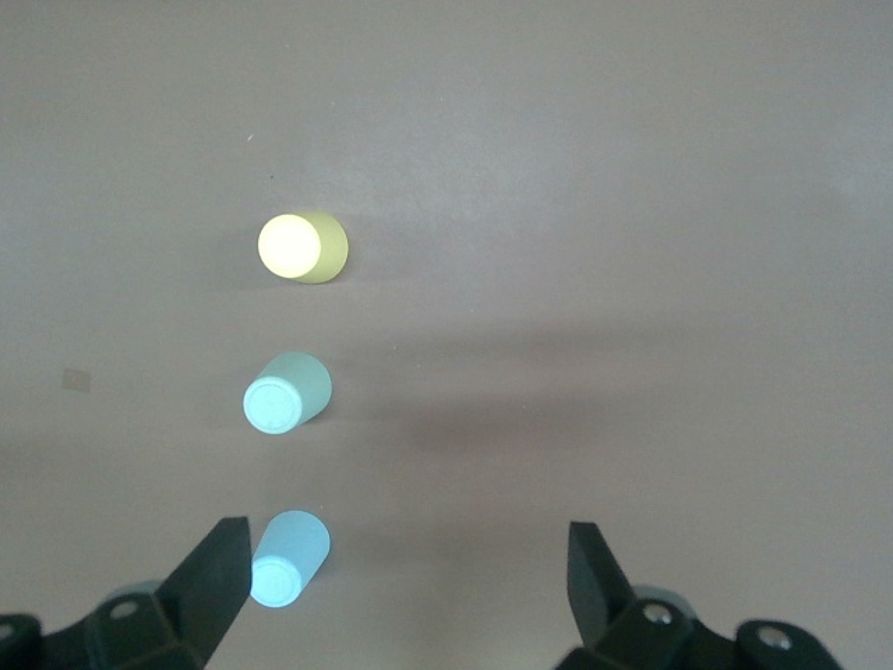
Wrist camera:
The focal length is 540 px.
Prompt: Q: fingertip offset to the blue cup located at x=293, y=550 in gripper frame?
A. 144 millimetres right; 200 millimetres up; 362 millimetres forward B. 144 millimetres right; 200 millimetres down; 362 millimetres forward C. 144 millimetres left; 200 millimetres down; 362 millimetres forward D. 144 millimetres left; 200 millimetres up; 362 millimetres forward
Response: C. 144 millimetres left; 200 millimetres down; 362 millimetres forward

